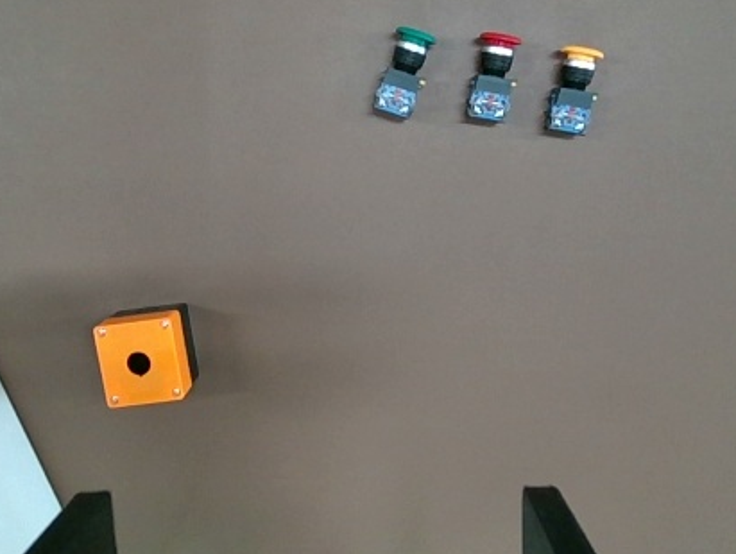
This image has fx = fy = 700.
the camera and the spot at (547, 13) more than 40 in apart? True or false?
false
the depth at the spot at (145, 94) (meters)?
It's roughly 0.650 m from the lens.
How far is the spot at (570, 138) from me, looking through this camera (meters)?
The camera is 0.661 m from the spot at (570, 138).
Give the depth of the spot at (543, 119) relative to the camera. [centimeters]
Depth: 65.7 cm.
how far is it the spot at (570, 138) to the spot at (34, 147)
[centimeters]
About 51.6 cm apart.
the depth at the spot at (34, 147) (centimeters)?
About 65.8 cm from the camera.
